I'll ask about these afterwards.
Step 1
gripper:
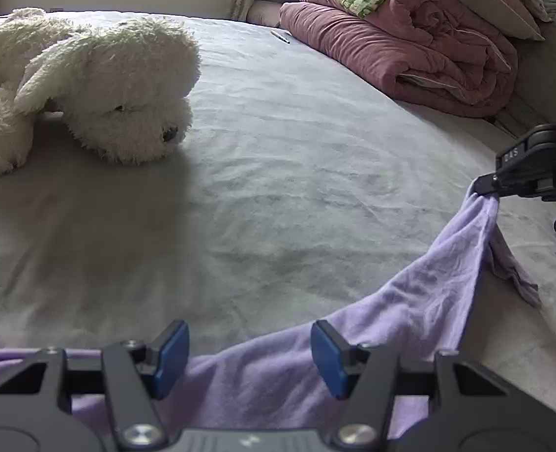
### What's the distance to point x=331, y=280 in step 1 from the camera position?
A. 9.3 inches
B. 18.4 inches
A

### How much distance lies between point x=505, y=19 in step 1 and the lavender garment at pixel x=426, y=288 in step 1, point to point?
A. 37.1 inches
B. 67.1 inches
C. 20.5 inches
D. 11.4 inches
A

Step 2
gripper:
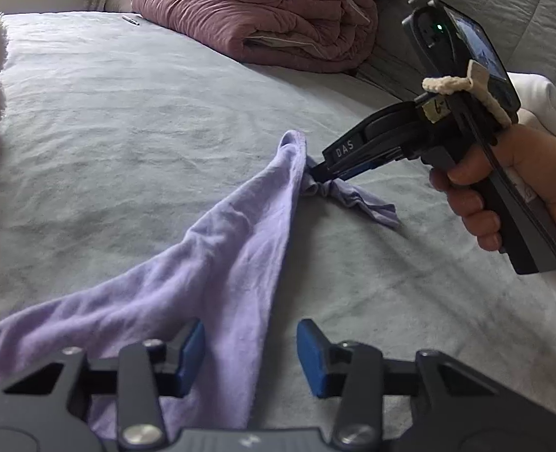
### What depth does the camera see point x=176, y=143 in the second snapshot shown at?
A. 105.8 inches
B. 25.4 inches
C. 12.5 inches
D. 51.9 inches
C

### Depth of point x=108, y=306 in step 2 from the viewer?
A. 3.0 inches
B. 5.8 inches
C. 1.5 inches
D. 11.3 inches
B

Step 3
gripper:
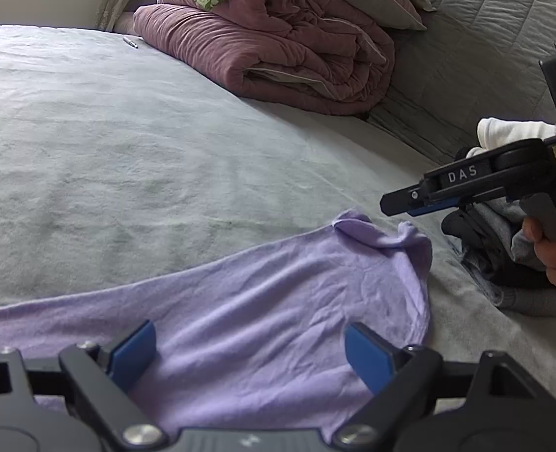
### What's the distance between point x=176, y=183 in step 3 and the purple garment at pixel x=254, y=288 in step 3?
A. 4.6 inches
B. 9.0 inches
A

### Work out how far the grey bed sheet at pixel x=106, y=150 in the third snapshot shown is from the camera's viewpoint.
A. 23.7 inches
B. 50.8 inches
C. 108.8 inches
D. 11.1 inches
D

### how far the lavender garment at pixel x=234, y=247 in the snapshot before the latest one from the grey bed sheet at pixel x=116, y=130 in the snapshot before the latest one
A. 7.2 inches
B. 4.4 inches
A

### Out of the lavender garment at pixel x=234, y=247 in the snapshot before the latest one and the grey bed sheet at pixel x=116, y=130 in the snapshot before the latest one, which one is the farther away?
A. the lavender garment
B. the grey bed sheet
B

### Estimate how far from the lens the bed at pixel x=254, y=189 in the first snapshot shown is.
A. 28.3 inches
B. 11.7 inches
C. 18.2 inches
B

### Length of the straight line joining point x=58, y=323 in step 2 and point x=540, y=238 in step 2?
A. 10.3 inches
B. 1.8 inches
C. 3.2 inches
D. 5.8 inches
A

